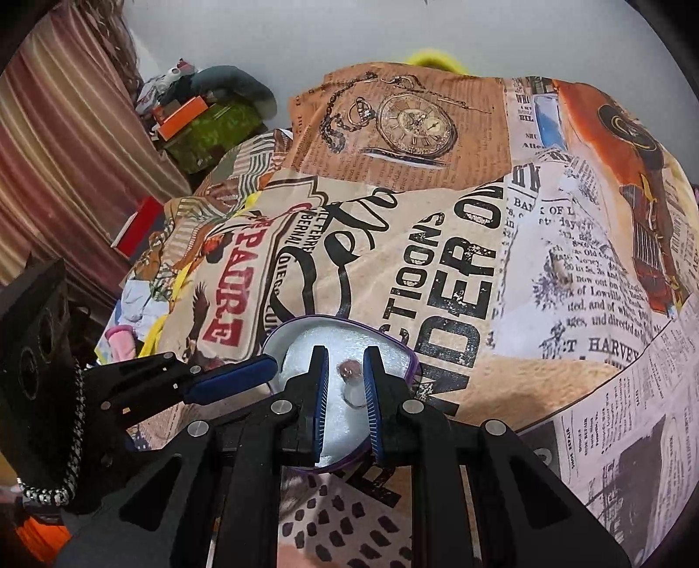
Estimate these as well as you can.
### Which of the spot at (420, 93) or the spot at (299, 287) is the shorter distance from the camera? Answer in a sentence.
Between the spot at (299, 287) and the spot at (420, 93), the nearer to the camera turns out to be the spot at (299, 287).

### Which of the spot at (291, 75) or the spot at (494, 305) is the shorter distance from the camera? Answer in a sentence.
Between the spot at (494, 305) and the spot at (291, 75), the nearer to the camera turns out to be the spot at (494, 305).

### Which of the spot at (339, 136) or the spot at (177, 210) is the shorter distance from the camera? Answer in a sentence.
Between the spot at (177, 210) and the spot at (339, 136), the nearer to the camera turns out to be the spot at (339, 136).

### In this picture, how far from the camera is the spot at (461, 365)? Answer in a sentence.
The camera depth at the spot at (461, 365) is 6.0 in.

### Please determine how far apart the spot at (461, 365) and the spot at (291, 75) are. Answer in a sentence.
From the spot at (461, 365) to the spot at (291, 75) it is 60.0 in.

